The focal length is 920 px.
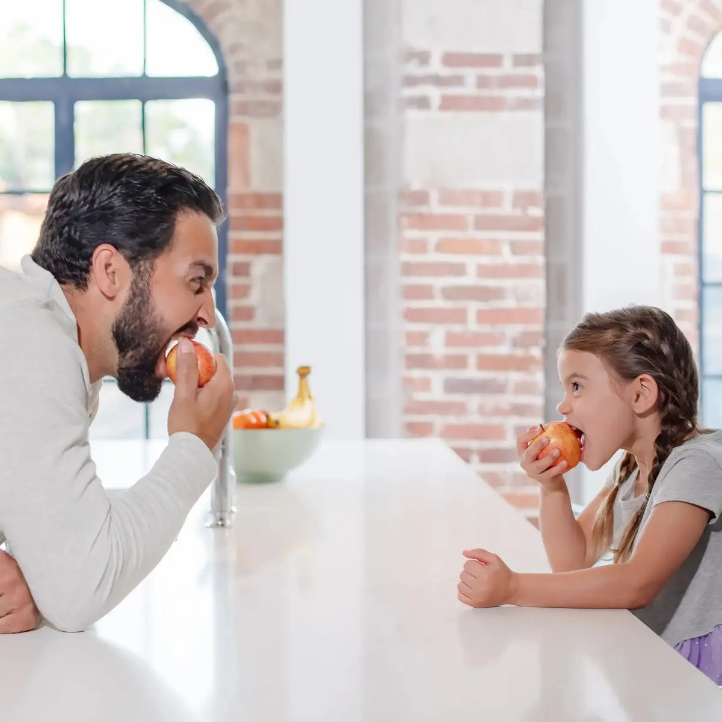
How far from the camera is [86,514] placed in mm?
855

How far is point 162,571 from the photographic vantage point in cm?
112

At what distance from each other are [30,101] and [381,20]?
1491 mm

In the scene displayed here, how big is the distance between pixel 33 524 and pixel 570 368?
33.3 inches

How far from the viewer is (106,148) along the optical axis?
3.74m

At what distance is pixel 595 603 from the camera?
0.97 metres

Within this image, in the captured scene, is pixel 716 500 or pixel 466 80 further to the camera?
pixel 466 80

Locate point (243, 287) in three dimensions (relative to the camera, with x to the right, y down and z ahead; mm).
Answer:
(-462, -291, 3611)

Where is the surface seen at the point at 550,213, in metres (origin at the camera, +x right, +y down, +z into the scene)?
(0.68, -0.53, 3.28)

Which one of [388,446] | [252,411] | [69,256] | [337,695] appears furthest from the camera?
[388,446]

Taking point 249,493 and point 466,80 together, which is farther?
point 466,80

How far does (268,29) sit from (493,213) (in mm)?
1211

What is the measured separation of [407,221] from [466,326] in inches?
16.7

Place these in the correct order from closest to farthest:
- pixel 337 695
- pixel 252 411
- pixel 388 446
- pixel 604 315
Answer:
pixel 337 695
pixel 604 315
pixel 252 411
pixel 388 446

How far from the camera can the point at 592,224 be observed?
315cm

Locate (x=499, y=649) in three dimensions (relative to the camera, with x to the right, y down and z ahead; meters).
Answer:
(0.12, 0.26, 0.81)

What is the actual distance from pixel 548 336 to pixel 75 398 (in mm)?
2551

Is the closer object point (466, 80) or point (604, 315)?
point (604, 315)

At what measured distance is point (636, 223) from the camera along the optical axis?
3.16m

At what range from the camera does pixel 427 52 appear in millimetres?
3197

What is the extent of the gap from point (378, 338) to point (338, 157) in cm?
64

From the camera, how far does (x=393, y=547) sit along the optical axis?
1229 millimetres

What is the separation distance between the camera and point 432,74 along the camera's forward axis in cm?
319
